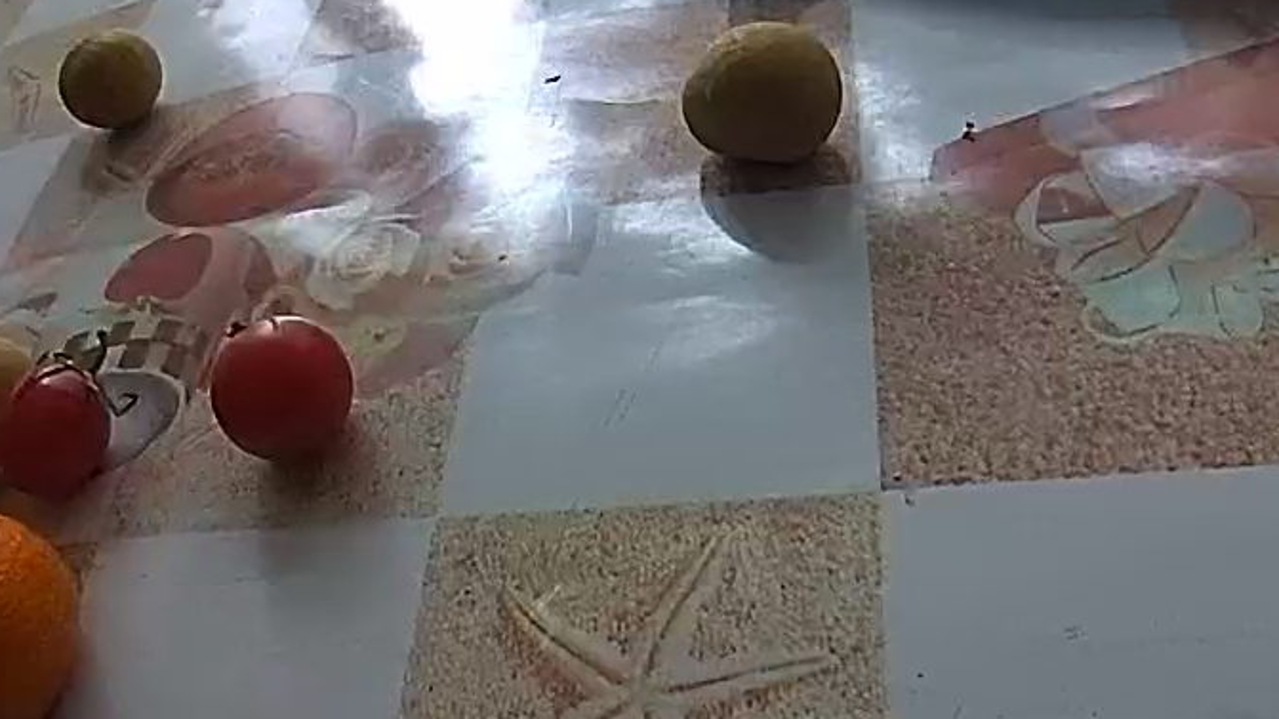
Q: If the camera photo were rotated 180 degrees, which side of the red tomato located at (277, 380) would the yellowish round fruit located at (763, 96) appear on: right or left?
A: left
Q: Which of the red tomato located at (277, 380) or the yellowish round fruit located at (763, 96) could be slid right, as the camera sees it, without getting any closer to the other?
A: the yellowish round fruit
